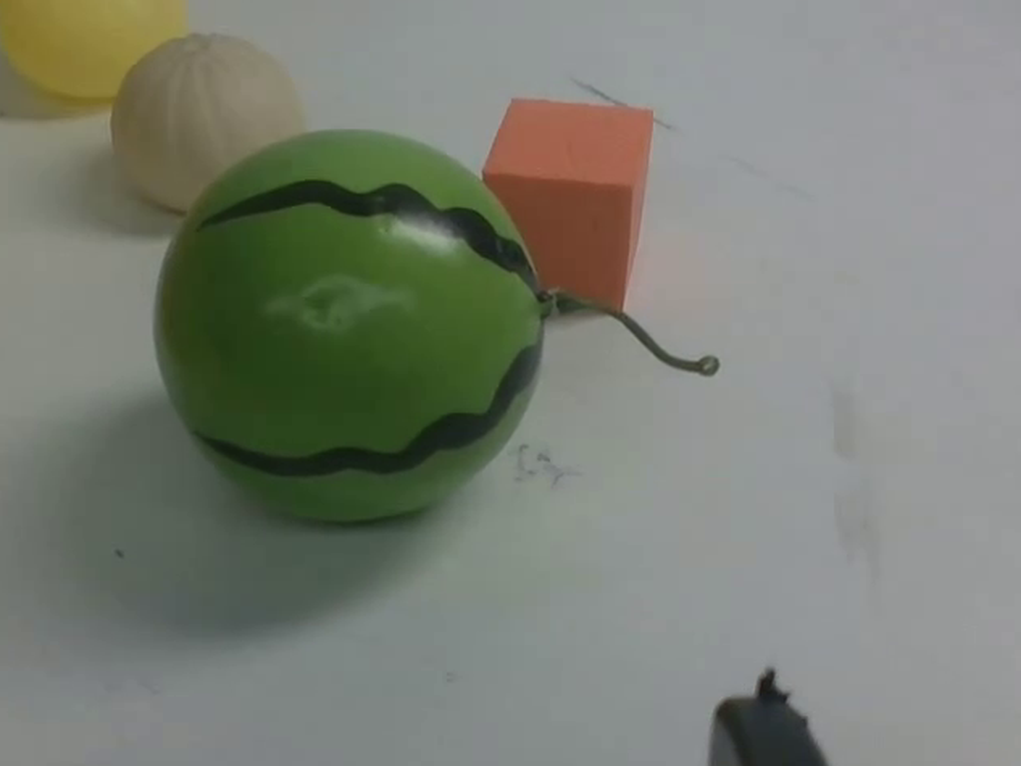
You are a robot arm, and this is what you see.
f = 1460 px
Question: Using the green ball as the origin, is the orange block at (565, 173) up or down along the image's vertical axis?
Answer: up

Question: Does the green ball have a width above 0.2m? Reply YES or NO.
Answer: NO

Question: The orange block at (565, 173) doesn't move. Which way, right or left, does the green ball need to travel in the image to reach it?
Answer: right

